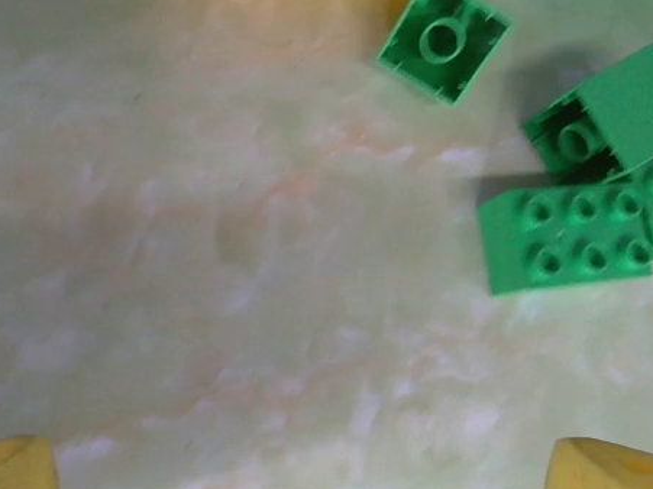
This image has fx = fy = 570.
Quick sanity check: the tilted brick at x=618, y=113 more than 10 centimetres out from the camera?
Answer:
yes
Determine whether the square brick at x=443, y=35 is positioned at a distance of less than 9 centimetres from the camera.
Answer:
no
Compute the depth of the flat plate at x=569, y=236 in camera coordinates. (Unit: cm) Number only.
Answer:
18.2
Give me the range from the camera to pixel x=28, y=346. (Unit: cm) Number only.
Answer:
15.7
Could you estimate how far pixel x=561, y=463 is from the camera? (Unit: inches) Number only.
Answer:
3.6
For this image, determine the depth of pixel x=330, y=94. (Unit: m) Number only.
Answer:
0.195
